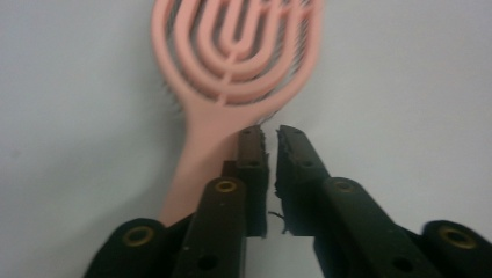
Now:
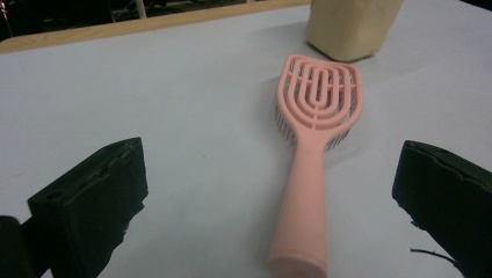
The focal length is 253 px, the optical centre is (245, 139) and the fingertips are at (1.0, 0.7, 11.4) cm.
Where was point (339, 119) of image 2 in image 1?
[271, 83]
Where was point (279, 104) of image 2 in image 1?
[155, 49]
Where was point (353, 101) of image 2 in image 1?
[302, 41]
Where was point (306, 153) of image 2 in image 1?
[199, 156]
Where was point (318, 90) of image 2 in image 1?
[241, 17]
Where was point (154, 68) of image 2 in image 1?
out of view
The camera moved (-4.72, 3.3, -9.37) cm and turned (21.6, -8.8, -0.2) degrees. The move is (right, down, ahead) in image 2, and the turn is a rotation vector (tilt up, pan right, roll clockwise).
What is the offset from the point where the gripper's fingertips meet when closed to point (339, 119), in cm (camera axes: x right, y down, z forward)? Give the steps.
Match in image 1: (271, 83)
Lens distortion: small
With the camera's turn undone = (271, 83) rotated by (-21.6, 8.8, 0.2) degrees = (311, 180)
Parallax in y = 180 - 119 = 61 px
Pixels from centre = 180 - 139 = 41 px
Depth = (focal length * move down - pixels from centre * move ahead) / parallax = (253 * 3.3 - 41 * (-9.37)) / 61 = (834.9 - (-384.17)) / 61 = 1219.07 / 61 = 20.0 cm
Right of the camera = (x - centre x) * depth / focal length = (339 - 245) * 20.0 / 253 = 7.4 cm
Down from the camera = (y - centre y) * depth / focal length = (119 - 139) * 20.0 / 253 = -1.6 cm
From the fingertips = (right, down, depth) - fingertips = (7.4, -1.6, 20.0) - (1.0, 0.7, 11.4) = (6.4, -2.3, 8.6) cm
Would closing now pinch that exact spot? no
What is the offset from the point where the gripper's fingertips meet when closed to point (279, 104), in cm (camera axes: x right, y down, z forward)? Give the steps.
Match in image 1: (155, 49)
Lens distortion: small
With the camera's turn undone = (155, 49) rotated by (-21.6, 8.8, 0.2) degrees = (201, 149)
Parallax in x = 201 - 279 = -78 px
Pixels from centre = 201 - 245 = -44 px
Depth = (focal length * move right - pixels from centre * move ahead) / parallax = (253 * (-4.72) - (-44) * (-9.37)) / (-78) = (-1194.16 - 412.28) / (-78) = -1606.44 / (-78) = 20.6 cm
Right of the camera = (x - centre x) * depth / focal length = (279 - 245) * 20.6 / 253 = 2.8 cm
Down from the camera = (y - centre y) * depth / focal length = (104 - 139) * 20.6 / 253 = -2.8 cm
From the fingertips = (right, down, depth) - fingertips = (2.8, -2.8, 20.6) - (1.0, 0.7, 11.4) = (1.8, -3.5, 9.2) cm
Would closing now pinch that exact spot? no
